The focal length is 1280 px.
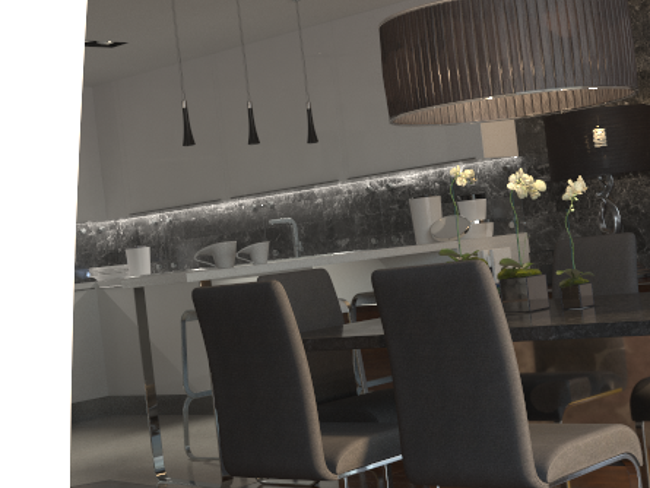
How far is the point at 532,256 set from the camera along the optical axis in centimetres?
777

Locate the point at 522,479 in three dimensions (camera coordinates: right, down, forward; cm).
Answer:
(47, 56, 305)

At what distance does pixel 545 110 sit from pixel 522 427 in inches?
64.0

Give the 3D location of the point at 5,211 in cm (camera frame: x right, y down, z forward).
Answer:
(-10, -1, 41)

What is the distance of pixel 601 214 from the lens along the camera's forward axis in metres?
7.02

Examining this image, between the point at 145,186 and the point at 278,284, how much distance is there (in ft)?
20.9

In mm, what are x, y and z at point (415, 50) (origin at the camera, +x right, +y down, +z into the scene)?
(273, -580, 3828)

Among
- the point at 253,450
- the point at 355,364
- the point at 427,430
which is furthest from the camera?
the point at 355,364

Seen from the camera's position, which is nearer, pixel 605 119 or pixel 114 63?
pixel 605 119

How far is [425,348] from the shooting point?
125 inches

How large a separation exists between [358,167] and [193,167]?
1606 mm

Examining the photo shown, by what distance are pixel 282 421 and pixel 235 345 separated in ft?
0.84

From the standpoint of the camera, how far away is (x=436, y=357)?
3167 millimetres

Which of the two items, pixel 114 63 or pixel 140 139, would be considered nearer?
pixel 114 63

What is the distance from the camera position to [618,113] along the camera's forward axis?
6717 millimetres

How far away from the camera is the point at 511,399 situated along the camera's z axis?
3041mm

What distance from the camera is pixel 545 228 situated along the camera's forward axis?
7.69 metres

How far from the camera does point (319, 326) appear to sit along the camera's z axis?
15.8 ft

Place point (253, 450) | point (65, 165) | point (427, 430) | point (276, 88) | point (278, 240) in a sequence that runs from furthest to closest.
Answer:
point (278, 240) → point (276, 88) → point (253, 450) → point (427, 430) → point (65, 165)

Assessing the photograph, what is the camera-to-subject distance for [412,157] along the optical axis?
7.91m

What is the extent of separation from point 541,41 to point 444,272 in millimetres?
952

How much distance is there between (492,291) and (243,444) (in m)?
1.04

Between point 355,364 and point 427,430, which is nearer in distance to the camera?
point 427,430
